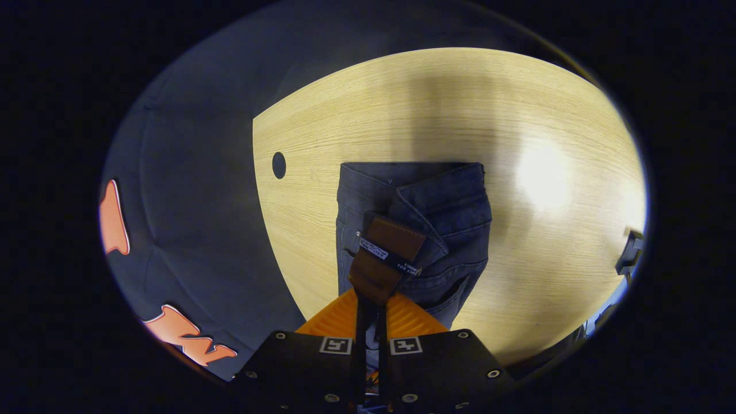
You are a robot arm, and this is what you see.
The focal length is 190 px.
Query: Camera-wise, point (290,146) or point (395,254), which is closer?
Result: point (395,254)
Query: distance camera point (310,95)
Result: approx. 23.1 cm
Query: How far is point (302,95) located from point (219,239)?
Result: approx. 40.4 cm
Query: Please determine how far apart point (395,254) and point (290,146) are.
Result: approx. 28.9 cm
